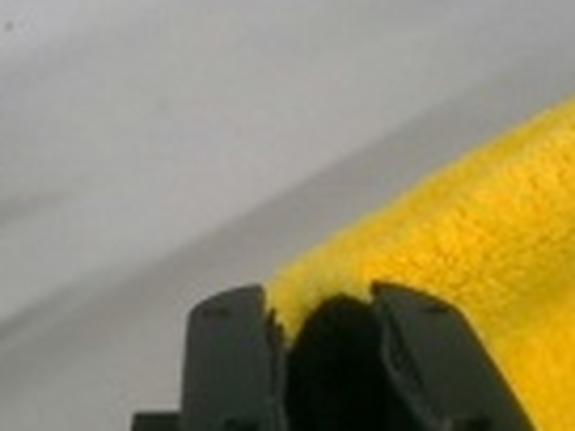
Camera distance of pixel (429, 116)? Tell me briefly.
Pixel (429, 116) appears at a camera distance of 232 mm.

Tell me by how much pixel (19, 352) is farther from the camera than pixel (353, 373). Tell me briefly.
Subtracting the depth of pixel (353, 373) from that of pixel (19, 352) gives 70 mm.

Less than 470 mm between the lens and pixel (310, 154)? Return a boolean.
true

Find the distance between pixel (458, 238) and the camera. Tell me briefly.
In camera coordinates, pixel (458, 238) has a depth of 116 mm.

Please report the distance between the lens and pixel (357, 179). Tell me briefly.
The estimated depth of pixel (357, 179) from the camera is 211 mm.

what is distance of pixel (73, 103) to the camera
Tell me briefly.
The distance between the lens and pixel (73, 103) is 204 mm.

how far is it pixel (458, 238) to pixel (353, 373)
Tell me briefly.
In the real scene, pixel (458, 238) and pixel (353, 373) are separated by 32 mm, point to point.

